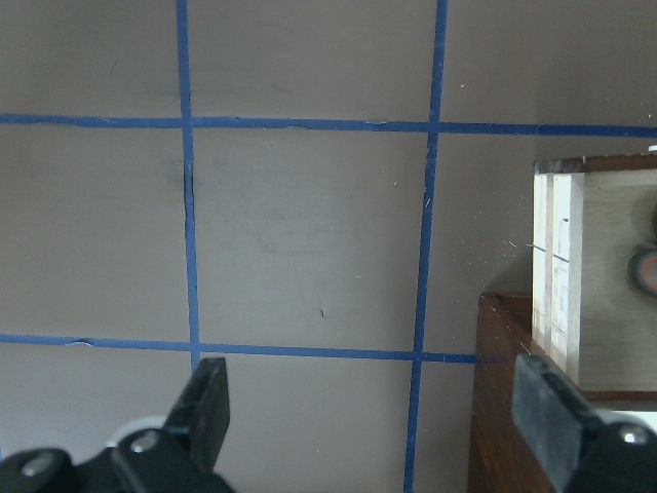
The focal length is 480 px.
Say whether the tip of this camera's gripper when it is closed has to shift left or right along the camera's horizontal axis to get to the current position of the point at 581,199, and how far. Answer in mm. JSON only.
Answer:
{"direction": "right", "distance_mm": 141}

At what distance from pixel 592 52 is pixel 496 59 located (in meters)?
0.088

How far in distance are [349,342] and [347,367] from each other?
0.028 metres

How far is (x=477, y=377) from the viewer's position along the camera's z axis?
49.6 centimetres

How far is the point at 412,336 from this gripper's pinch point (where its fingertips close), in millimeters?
357

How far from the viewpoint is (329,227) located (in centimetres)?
48.5

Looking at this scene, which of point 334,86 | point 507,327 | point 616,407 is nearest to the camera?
point 616,407

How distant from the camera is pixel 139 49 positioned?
45.6 centimetres

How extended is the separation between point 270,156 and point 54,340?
314 millimetres

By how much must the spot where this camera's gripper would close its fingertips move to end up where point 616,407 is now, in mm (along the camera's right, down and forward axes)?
(159, 60, 132)

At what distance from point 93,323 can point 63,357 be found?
5.7cm

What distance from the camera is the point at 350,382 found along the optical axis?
0.519 meters

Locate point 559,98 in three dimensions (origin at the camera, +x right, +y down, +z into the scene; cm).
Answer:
(21.0, -13.8, 45.0)

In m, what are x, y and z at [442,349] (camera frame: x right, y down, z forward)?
(0.112, 0.110, 0.507)

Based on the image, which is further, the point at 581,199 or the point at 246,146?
the point at 246,146

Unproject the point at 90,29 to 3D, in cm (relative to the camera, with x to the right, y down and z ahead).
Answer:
(-23.3, -20.5, 45.3)

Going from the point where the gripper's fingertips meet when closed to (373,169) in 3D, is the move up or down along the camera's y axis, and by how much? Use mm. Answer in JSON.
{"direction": "up", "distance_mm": 112}

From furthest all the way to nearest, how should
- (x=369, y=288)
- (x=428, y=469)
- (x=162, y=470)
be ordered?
1. (x=428, y=469)
2. (x=369, y=288)
3. (x=162, y=470)

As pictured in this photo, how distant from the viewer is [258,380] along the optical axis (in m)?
0.523

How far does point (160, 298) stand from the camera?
508mm

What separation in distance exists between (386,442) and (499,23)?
443 mm

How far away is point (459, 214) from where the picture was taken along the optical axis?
1.564 ft

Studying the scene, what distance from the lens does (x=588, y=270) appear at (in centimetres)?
35.5

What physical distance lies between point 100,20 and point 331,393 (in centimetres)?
43.9

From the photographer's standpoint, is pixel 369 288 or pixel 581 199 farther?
pixel 369 288

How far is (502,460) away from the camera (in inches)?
16.17

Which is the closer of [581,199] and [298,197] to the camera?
[581,199]
